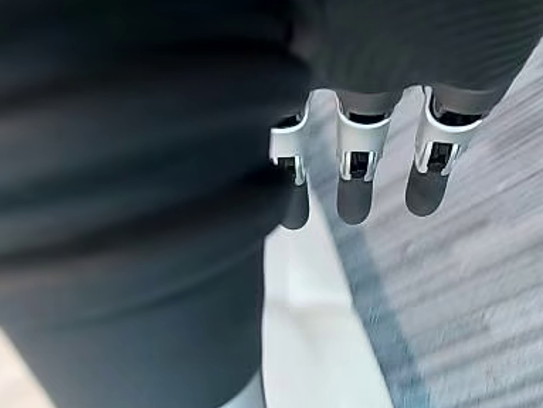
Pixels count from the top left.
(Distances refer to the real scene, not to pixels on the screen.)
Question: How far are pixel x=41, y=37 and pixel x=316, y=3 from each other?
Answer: 0.037 m.

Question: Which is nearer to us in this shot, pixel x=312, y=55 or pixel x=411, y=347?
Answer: Pixel x=312, y=55.

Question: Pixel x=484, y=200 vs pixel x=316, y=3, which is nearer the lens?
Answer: Pixel x=316, y=3.

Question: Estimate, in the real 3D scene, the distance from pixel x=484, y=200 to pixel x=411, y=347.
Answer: 0.235 m.

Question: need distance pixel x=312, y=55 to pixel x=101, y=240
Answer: 0.044 m.

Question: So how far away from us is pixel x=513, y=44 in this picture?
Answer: 0.078 m.

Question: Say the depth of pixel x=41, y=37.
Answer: 0.047 m.

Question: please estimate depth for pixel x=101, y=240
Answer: 0.056 m.

